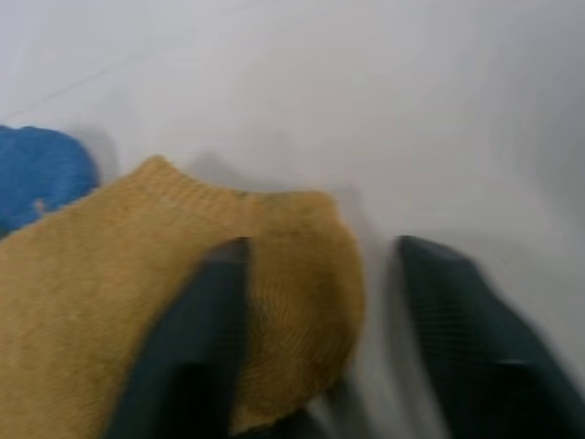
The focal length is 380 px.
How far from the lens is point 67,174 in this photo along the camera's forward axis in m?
0.141

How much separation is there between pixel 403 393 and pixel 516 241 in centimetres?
4.9

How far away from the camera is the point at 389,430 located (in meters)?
0.085

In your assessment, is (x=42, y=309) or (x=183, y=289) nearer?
(x=183, y=289)

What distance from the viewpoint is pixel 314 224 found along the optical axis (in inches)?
4.22

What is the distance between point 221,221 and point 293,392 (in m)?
0.050

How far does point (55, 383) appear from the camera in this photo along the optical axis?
3.53 inches

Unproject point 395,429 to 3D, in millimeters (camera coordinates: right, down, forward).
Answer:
(23, 48, 85)

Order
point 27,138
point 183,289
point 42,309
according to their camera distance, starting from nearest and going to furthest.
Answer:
point 183,289 → point 42,309 → point 27,138

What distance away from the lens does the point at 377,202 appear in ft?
0.350

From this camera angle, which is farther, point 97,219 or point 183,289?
point 97,219

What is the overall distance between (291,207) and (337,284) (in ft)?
0.088

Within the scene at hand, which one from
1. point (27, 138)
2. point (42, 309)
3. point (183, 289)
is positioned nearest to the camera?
point (183, 289)

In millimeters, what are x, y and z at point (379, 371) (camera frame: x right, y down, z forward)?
(20, 36, 89)

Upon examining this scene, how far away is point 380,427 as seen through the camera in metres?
0.085

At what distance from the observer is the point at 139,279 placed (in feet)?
0.329

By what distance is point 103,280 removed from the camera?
0.331ft

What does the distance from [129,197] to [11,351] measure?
50mm

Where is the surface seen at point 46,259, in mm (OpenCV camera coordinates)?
(-68, 11, 104)

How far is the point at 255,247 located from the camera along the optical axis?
0.106 meters

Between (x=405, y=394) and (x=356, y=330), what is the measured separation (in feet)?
0.059

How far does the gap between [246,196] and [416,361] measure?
0.214ft
